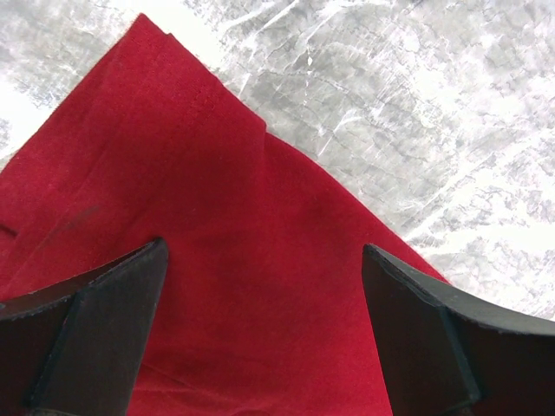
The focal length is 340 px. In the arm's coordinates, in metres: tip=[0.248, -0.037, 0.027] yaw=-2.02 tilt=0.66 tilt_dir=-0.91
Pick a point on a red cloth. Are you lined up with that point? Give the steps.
Red cloth: pixel (151, 152)
Spot straight below the gripper: (254, 238)
Error right in the picture ≈ -0.043 m
Error up in the picture ≈ 0.043 m
Picture right, in the arm's axes = (cos(yaw), sin(yaw)) = (cos(-2.02), sin(-2.02)) = (-0.434, -0.901)
Picture up, in the arm's axes = (-sin(yaw), cos(yaw)) = (0.901, -0.434)
Move = error right × picture right + error up × picture up = -0.043 × (-0.434, -0.901) + 0.043 × (0.901, -0.434) = (0.057, 0.020) m
Goal = tip + move = (0.248, -0.037) + (0.057, 0.020) = (0.305, -0.017) m
Length of the move = √(0.057² + 0.020²) = 0.060 m
Lined up (within 0.02 m)? 0.060 ≥ 0.02, so no
